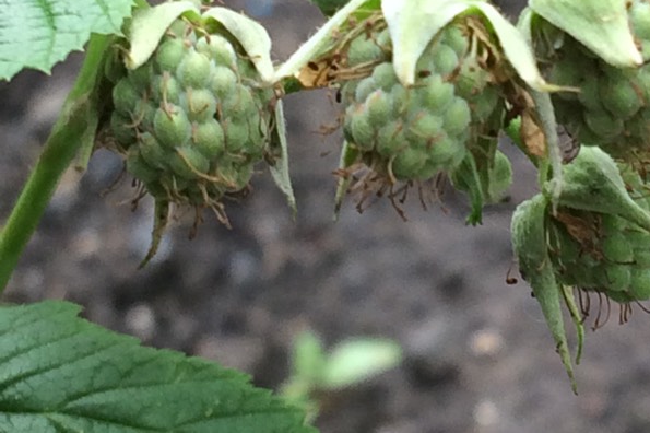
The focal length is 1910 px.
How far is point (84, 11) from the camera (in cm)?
14.0
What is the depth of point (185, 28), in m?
0.137
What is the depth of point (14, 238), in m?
0.157
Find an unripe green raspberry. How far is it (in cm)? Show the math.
Position in the image: (193, 116)
Opposite edges: (185, 201), (202, 18)
Size in the image = sqrt((202 - 185)^2 + (201 - 18)^2) = 184 px
Real size: about 1.3 cm
Distance from the camera = focal length * real size / size in the image = 1910 * 1.3 / 184 = 13.5 cm
